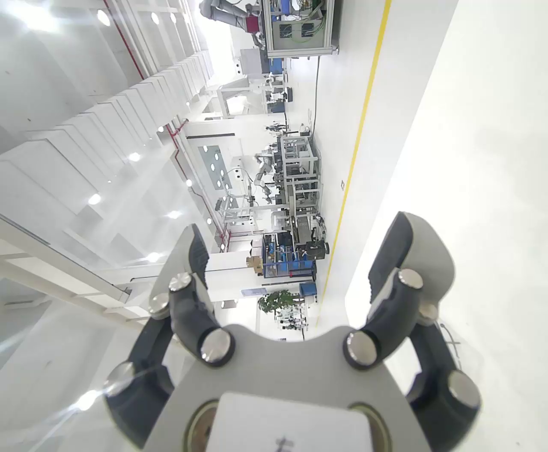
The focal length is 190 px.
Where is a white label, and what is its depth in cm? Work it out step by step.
Pixel: (248, 423)
Endpoints: (213, 422), (368, 422)
Apparent size = 368 - 213 = 155 px
Actual size ≈ 3.5 cm
Depth = focal length * actual size / apparent size = 190 * 3.5 / 155 = 4.3 cm
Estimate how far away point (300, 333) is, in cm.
657.4
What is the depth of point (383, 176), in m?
1.678
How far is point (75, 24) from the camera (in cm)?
332.0
